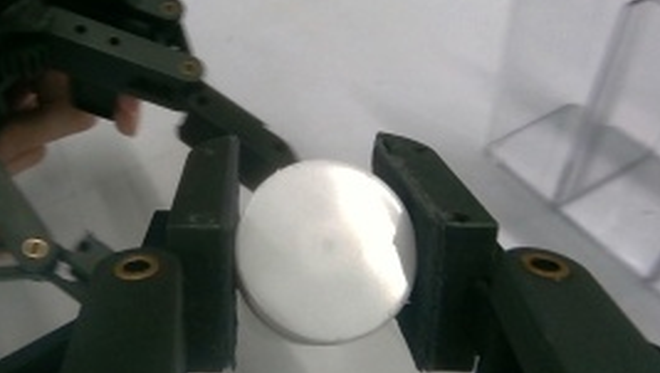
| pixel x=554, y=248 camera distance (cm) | 22.2 |
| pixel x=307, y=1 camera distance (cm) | 35.5 |
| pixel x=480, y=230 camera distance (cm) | 7.8 |
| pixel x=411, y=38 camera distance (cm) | 31.9 |
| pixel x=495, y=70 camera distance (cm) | 29.5 |
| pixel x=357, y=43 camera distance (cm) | 32.0 |
